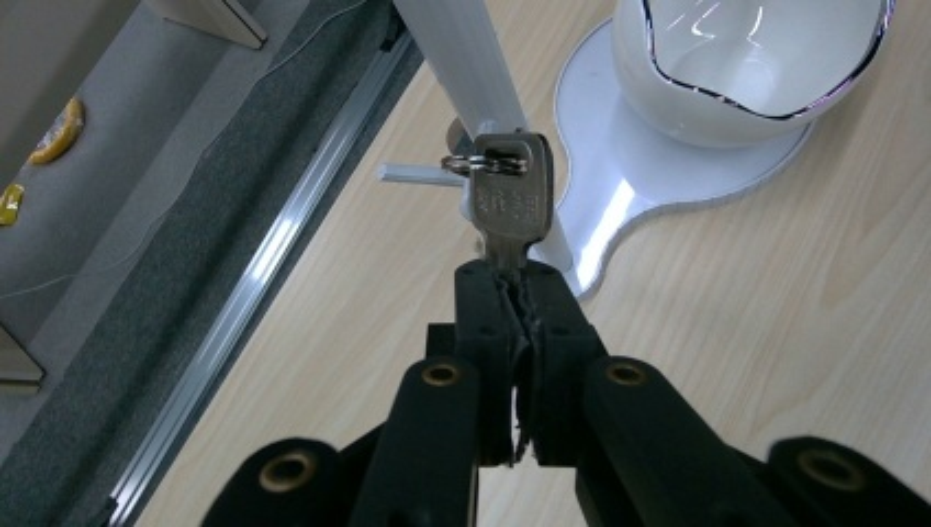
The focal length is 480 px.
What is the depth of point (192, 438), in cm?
37.6
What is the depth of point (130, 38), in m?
1.580
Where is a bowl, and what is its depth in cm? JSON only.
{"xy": [734, 69], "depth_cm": 31.7}
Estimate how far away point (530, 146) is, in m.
0.103
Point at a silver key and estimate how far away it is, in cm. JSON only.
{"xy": [512, 181], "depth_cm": 10.7}
